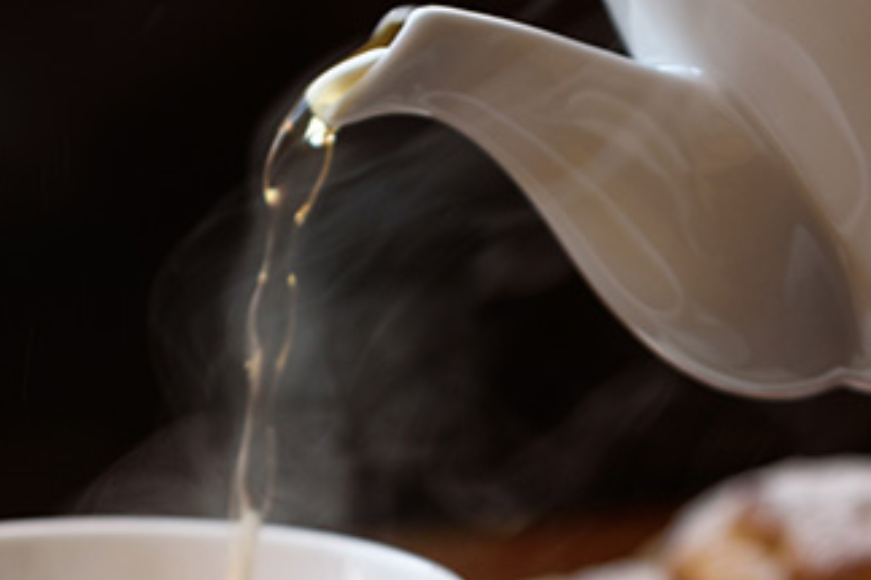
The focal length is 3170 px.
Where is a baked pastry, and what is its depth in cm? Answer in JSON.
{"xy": [834, 573], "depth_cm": 59.8}
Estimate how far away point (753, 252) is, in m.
0.380
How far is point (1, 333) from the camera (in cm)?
82.9
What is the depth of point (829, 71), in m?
0.366
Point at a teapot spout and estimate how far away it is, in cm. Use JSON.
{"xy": [629, 190], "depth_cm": 38.0}
